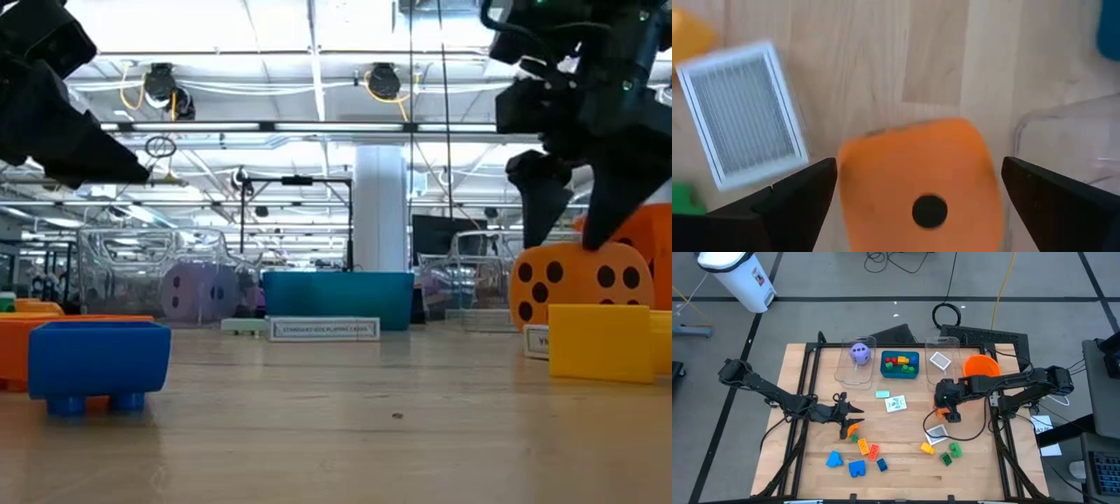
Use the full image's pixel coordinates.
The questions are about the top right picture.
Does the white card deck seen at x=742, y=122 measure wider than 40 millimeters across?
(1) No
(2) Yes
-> 2
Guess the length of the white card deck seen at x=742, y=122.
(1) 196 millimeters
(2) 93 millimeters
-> 2
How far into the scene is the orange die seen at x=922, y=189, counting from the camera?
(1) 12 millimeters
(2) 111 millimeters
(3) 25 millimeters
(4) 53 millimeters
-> 2
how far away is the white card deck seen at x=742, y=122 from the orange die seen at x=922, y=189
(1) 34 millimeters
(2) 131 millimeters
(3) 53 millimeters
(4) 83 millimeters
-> 2
